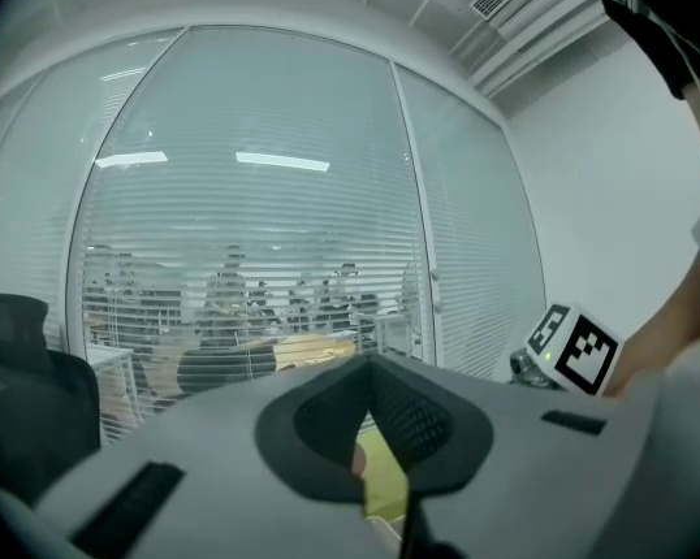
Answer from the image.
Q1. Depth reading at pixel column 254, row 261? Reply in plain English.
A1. From where the picture was taken, pixel column 254, row 261 is about 44.0 cm away.

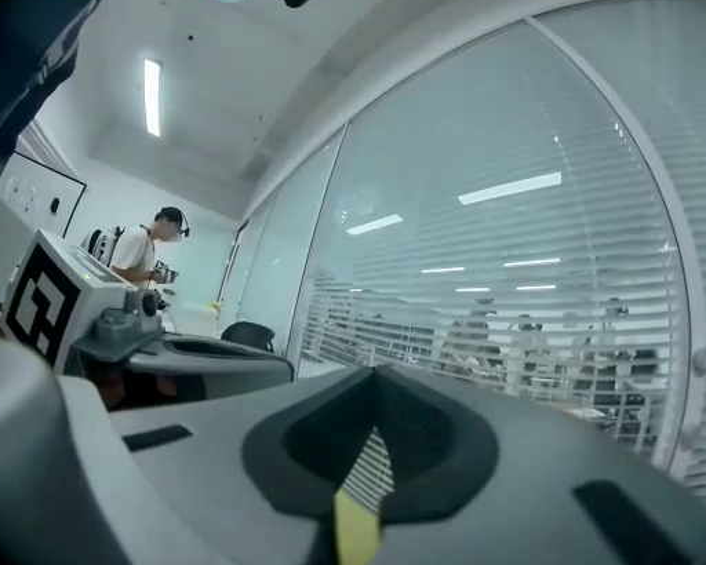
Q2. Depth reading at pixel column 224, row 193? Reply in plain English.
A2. From where the picture was taken, pixel column 224, row 193 is about 310.2 cm away.

